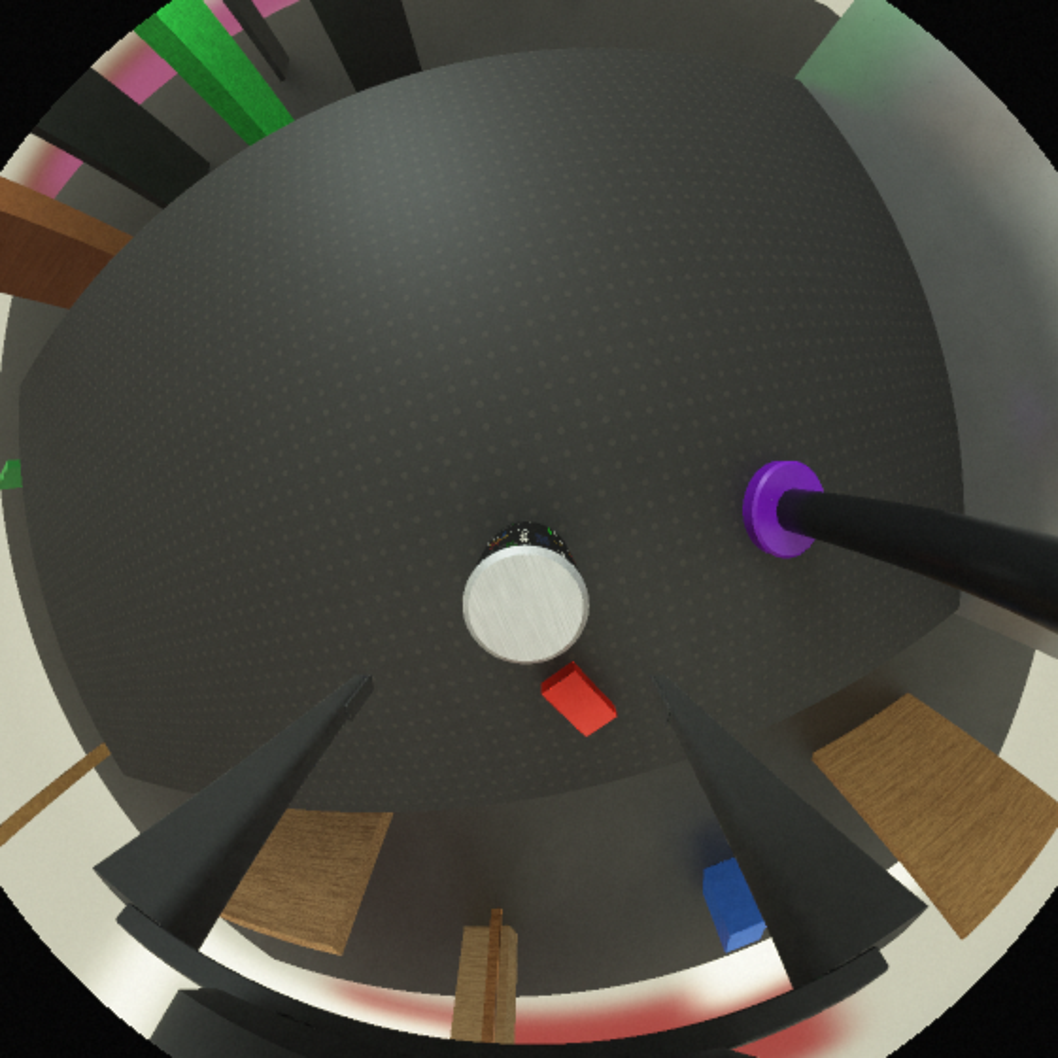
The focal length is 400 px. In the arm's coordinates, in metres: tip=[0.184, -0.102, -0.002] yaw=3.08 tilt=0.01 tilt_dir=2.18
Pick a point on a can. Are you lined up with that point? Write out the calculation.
Can: at (526, 596)
Where the gripper would land: (516, 600)
Gap right in the image ≈ 0.006 m
Gap up in the image ≈ 0.003 m
Image right, in the arm's axes = (cos(yaw), sin(yaw)) = (cos(3.08), sin(3.08)) = (-0.998, 0.062)
Image up, in the arm's axes = (-sin(yaw), cos(yaw)) = (-0.062, -0.998)
Move = gap right · image right + gap up · image up = 0.006 · (-0.998, 0.062) + 0.003 · (-0.062, -0.998) = (-0.006, -0.003) m
Goal = tip + move = (0.184, -0.102) + (-0.006, -0.003) = (0.178, -0.105) m
Distance to move = √((-0.006)² + (-0.003)²) = 0.007 m
Lined up (within 0.02 m)? 0.007 < 0.02, so yes
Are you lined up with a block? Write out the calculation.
Block: at (579, 699)
Where the gripper would land: (516, 600)
Gap right in the image ≈ 0.050 m
Gap up in the image ≈ -0.127 m
Image right, in the arm's axes = (cos(yaw), sin(yaw)) = (cos(3.08), sin(3.08)) = (-0.998, 0.062)
Image up, in the arm's axes = (-sin(yaw), cos(yaw)) = (-0.062, -0.998)
Move = gap right · image right + gap up · image up = 0.050 · (-0.998, 0.062) + (-0.127) · (-0.062, -0.998) = (-0.042, 0.130) m
Goal = tip + move = (0.184, -0.102) + (-0.042, 0.130) = (0.142, 0.028) m
Distance to move = √((-0.042)² + 0.130²) = 0.137 m
Lined up (within 0.02 m)? 0.137 ≥ 0.02, so no
